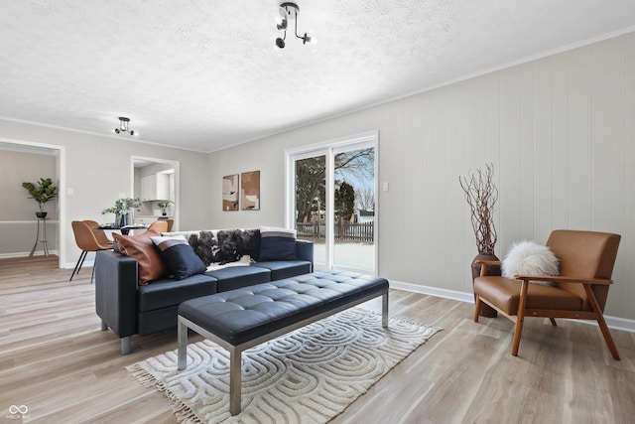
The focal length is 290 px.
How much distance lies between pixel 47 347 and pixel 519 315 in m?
3.42

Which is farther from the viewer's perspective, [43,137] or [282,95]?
[43,137]

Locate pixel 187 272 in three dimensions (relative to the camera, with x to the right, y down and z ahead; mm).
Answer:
(-1107, 513, 2482)

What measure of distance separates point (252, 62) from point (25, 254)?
736cm

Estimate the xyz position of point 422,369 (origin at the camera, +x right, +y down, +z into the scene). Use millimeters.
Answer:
(663, 999, 1854)

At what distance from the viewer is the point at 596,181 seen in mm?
2584

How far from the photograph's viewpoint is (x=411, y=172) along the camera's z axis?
3742 mm

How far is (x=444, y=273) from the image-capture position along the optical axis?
3.44m

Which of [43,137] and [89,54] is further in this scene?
[43,137]

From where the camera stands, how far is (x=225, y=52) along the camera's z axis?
2.80 metres

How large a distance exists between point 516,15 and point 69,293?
5.37 m

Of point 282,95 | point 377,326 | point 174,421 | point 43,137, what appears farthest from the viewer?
point 43,137

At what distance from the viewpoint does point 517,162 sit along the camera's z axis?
2.99 m

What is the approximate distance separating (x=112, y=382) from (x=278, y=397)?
1.00 metres

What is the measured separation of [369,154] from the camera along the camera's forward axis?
4.36 meters

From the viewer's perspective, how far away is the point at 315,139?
4918mm

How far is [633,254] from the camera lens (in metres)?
2.43

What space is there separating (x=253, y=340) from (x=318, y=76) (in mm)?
2868

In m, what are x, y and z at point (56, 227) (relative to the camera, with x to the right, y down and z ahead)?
(-6.23, 0.38, 6.97)

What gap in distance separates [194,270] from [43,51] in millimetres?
2563

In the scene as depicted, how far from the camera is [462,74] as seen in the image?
10.7ft

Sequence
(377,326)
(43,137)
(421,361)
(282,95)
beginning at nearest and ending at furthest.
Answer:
(421,361) < (377,326) < (282,95) < (43,137)

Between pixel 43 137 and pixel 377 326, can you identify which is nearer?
pixel 377 326
